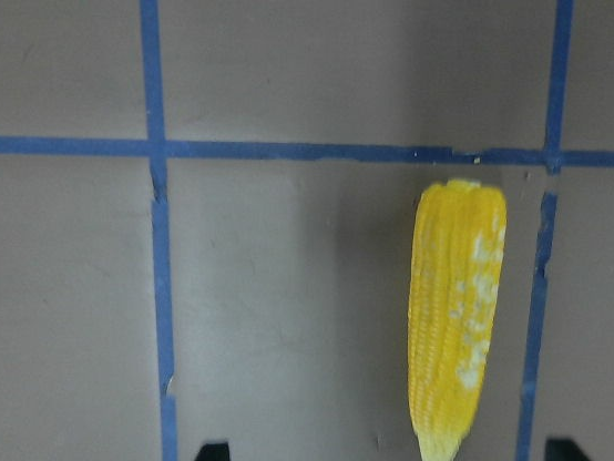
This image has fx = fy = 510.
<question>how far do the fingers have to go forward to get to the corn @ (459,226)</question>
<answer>5.0 in</answer>
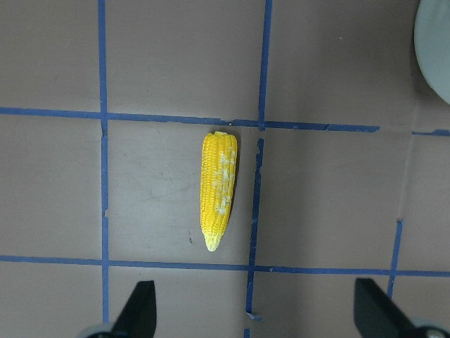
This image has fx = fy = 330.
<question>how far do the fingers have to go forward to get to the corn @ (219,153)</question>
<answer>12.1 in</answer>
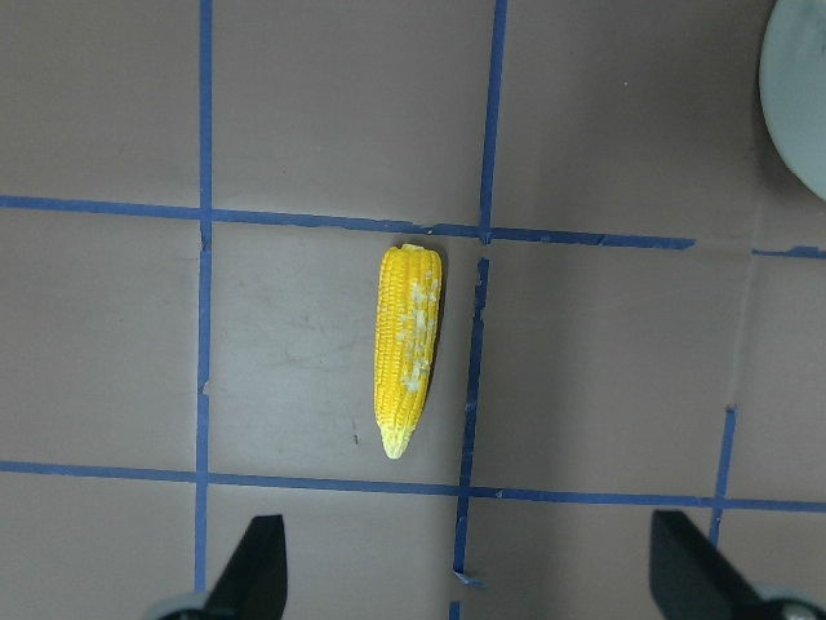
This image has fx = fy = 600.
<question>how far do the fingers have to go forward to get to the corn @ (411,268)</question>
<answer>12.8 in</answer>
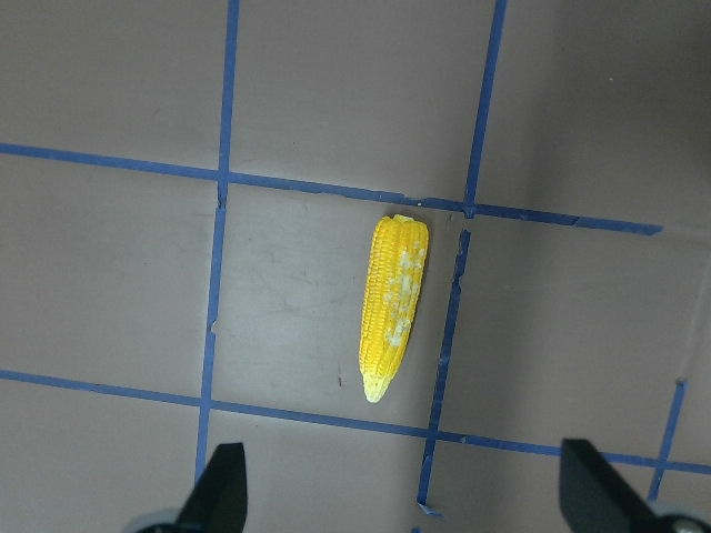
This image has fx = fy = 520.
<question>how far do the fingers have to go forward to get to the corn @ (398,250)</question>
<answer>12.0 in</answer>
